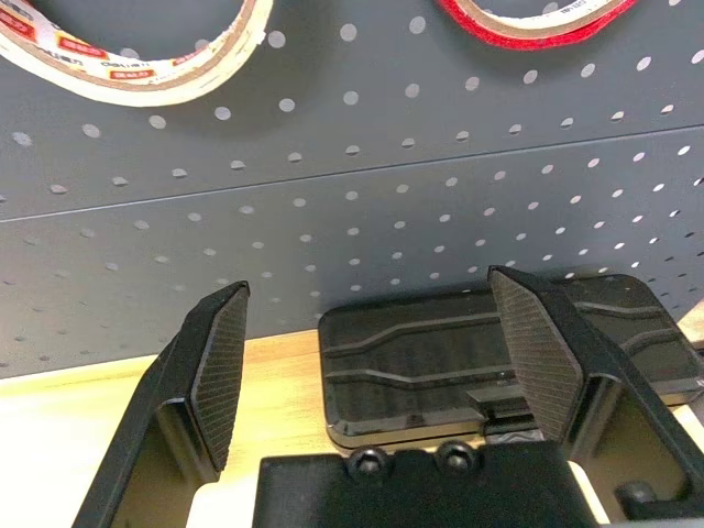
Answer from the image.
> Which of these is closer to the viewer: the point at <279, 506> or the point at <216, 438>?
[A] the point at <279, 506>
[B] the point at <216, 438>
[A] the point at <279, 506>
> Find the depth of the point at <191, 422>.
[A] 3.0 inches
[B] 5.8 inches
[A] 3.0 inches
> Find which of the point at <543, 473> and the point at <570, 404> lies farther from the camera.
[A] the point at <543, 473>
[B] the point at <570, 404>
[B] the point at <570, 404>
> Compute the depth of the point at <293, 464> in camera coordinates.
[A] 1.2 inches
[B] 1.7 inches
[C] 2.5 inches
[C] 2.5 inches
> Camera distance of the point at <138, 443>?
[A] 4.6 inches
[B] 1.5 inches
[C] 2.6 inches
[C] 2.6 inches
> Calculate the distance from the point at <216, 438> to the point at <570, 404>.
[A] 2.7 inches
[B] 5.2 inches
[C] 10.0 inches
[D] 1.4 inches
[A] 2.7 inches
